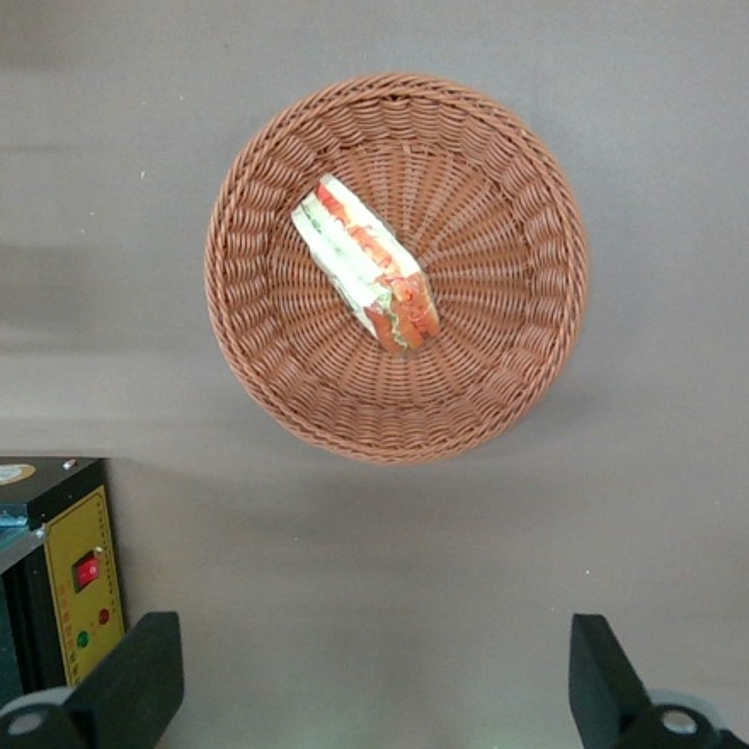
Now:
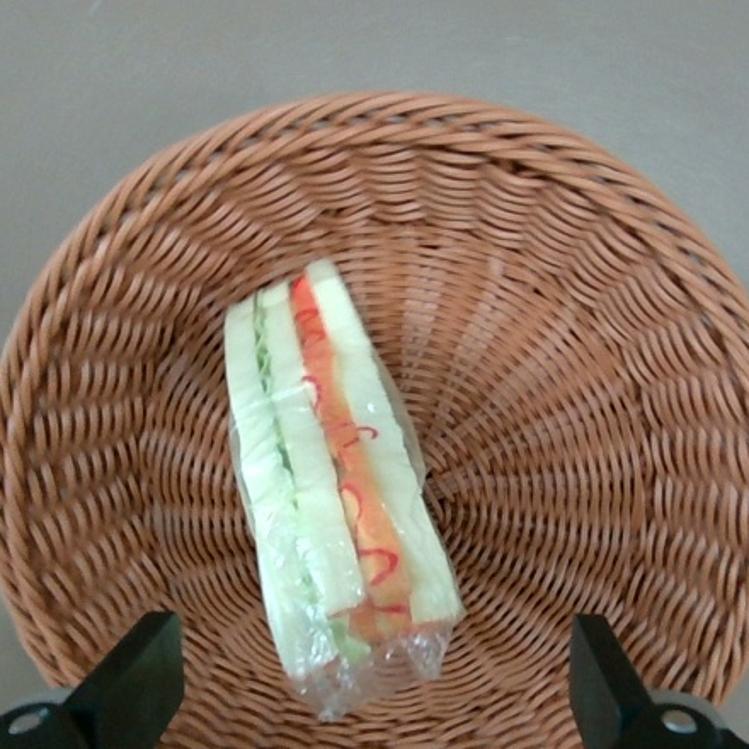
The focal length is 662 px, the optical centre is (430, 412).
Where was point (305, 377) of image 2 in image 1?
[335, 219]
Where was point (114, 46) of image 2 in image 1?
[195, 113]
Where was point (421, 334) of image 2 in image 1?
[383, 194]
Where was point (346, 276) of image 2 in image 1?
[339, 178]
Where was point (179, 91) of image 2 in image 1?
[231, 122]
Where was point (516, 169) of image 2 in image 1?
[394, 98]
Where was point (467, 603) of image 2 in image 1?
[454, 323]
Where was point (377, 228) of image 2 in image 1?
[345, 152]
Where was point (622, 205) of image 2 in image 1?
[444, 96]
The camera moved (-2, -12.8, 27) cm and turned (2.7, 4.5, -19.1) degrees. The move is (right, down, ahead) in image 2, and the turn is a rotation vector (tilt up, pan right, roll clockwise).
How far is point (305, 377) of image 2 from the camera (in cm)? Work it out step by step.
In image 1: (335, 219)
Lens distortion: small
With the camera's turn undone = (335, 219) rotated by (-2.7, -4.5, 19.1) degrees = (347, 221)
Shift in y = 221 - 377 = -156 px
Pixels from centre = 221 - 412 = -191 px
Depth = (focal length * move down - pixels from centre * move ahead) / shift = (662 * (-12.8) - (-191) * 27) / (-156) = (-8473.6 - (-5157)) / (-156) = -3316.6 / (-156) = 21.3 cm
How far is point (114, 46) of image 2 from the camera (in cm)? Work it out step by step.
In image 1: (195, 113)
Lens distortion: small
With the camera's turn undone = (195, 113) rotated by (-2.7, -4.5, 19.1) degrees = (249, 74)
Shift in x = 249 - 114 = 135 px
Pixels from centre = 249 - 430 = -181 px
Depth = (focal length * move right - pixels from centre * move ahead) / shift = (662 * (-2) - (-181) * 27) / 135 = (-1324 - (-4887)) / 135 = 3563 / 135 = 26.4 cm
